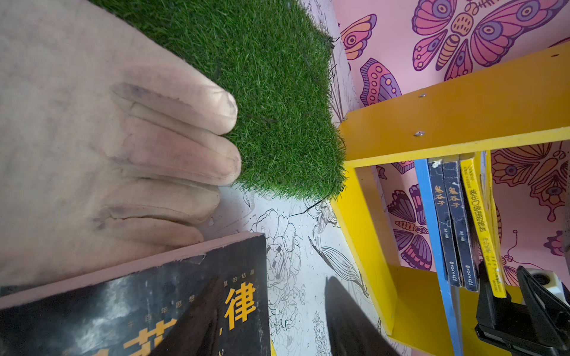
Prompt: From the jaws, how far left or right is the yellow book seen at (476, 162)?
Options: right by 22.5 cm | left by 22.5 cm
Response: right by 22.5 cm

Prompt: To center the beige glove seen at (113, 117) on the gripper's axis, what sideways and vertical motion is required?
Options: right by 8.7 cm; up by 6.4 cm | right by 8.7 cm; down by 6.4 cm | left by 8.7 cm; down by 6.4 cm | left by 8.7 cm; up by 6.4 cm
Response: left by 8.7 cm; up by 6.4 cm

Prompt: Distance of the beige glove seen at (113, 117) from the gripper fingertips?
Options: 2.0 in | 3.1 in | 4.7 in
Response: 4.7 in

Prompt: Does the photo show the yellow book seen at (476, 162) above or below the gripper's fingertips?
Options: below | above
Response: above

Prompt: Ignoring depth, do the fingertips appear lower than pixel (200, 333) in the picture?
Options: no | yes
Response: no

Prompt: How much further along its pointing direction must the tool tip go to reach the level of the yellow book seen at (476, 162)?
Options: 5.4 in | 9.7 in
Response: 5.4 in

